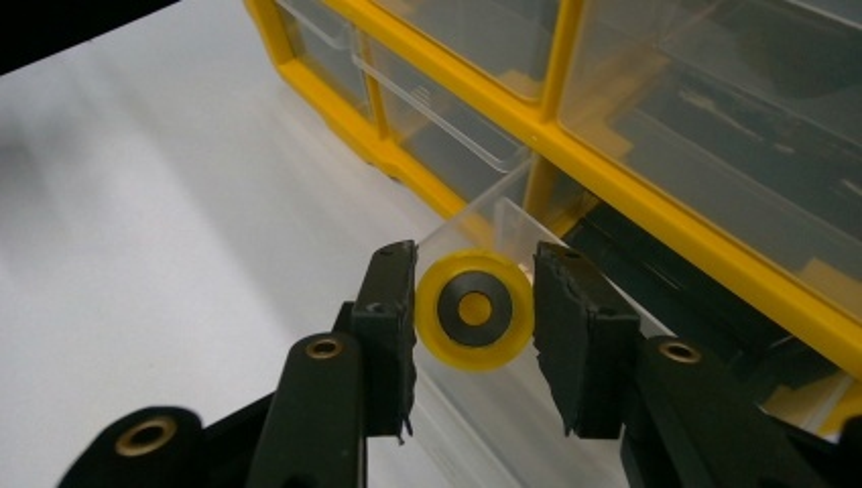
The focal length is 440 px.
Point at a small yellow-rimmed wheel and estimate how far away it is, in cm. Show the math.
Position in the image: (474, 291)
Opposite edges: (474, 251), (474, 369)
Size in pixels = 369 - 251 = 118 px
Actual size ≈ 2.4 cm
Depth = focal length · actual size / size in pixels = 440 · 2.4 / 118 = 8.9 cm
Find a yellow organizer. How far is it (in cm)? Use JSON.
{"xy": [645, 62], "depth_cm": 12.1}
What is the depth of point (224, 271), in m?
0.278
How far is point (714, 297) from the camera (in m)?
0.222
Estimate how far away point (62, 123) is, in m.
0.363
